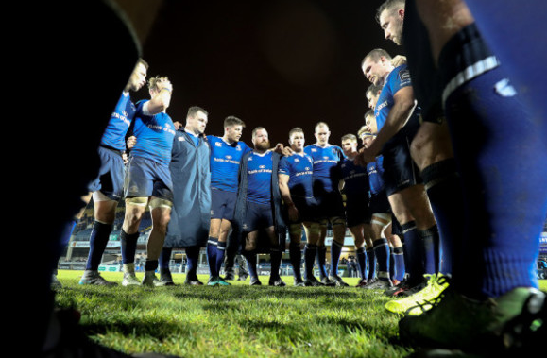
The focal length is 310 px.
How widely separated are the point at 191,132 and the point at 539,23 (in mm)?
6023

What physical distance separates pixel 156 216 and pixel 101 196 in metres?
0.77

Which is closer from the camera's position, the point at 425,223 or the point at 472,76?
the point at 472,76

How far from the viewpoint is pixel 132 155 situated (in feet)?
15.1

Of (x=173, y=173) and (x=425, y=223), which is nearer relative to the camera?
(x=425, y=223)

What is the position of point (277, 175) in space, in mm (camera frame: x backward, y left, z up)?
(-6435, -78, 75)

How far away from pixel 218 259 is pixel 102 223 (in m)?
2.17

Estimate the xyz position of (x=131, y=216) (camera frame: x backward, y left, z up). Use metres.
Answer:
(-4.27, 1.92, -0.51)

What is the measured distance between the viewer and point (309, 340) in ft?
3.65

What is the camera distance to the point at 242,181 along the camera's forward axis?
6.08 metres

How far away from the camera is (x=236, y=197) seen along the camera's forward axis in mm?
6126

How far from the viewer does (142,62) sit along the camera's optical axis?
461 cm

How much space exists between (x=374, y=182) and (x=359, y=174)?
0.34 meters

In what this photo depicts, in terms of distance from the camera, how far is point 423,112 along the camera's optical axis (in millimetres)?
1371

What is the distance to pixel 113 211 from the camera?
412 cm

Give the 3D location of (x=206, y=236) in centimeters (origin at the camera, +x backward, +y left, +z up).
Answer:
(-526, 112, -97)

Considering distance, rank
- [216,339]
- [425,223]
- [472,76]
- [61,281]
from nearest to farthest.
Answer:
[472,76] → [216,339] → [425,223] → [61,281]

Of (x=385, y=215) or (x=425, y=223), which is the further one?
(x=385, y=215)

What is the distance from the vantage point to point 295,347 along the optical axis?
3.38ft

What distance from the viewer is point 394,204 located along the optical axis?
351 cm

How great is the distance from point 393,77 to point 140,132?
364 centimetres

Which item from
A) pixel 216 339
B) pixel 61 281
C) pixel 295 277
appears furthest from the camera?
pixel 295 277

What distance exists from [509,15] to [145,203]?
4423mm
